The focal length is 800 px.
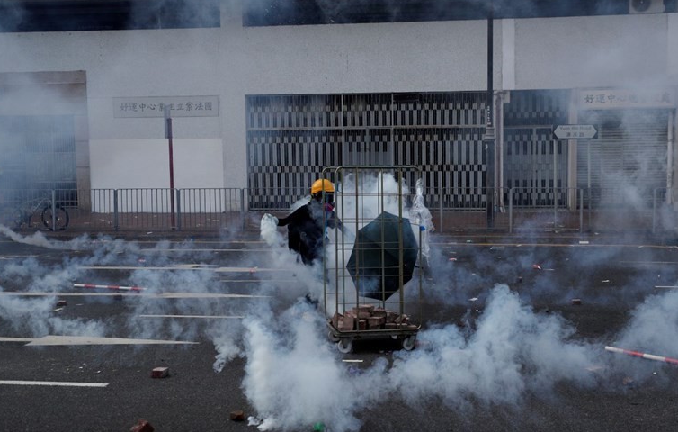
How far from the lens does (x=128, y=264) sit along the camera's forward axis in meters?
10.5

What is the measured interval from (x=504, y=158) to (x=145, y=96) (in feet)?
25.2

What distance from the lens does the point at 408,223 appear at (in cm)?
604

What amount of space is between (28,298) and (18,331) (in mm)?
1455

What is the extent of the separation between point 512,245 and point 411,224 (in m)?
6.56

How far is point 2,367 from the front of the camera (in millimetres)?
5500

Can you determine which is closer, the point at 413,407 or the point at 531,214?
the point at 413,407

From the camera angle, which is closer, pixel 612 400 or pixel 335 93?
pixel 612 400

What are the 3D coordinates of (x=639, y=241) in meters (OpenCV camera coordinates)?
(4.83, 0.41, 12.61)

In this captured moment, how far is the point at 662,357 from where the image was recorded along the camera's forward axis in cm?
529

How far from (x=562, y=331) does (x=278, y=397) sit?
2.74m

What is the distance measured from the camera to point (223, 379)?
5.09 metres

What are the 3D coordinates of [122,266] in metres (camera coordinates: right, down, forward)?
(-2.76, 0.65, 10.24)

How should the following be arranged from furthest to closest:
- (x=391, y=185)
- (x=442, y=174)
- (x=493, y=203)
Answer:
(x=442, y=174), (x=493, y=203), (x=391, y=185)

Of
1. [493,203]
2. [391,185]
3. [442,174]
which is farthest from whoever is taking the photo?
[442,174]

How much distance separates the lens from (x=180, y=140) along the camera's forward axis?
17.7m

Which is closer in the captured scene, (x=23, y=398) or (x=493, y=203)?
(x=23, y=398)

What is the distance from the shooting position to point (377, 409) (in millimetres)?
4426

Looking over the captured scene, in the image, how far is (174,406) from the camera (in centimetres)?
458

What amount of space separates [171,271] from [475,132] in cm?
954

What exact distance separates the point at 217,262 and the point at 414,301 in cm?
401

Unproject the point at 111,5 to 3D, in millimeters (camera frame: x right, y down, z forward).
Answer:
(-4054, -3735, 14386)

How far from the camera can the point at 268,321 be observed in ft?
21.7
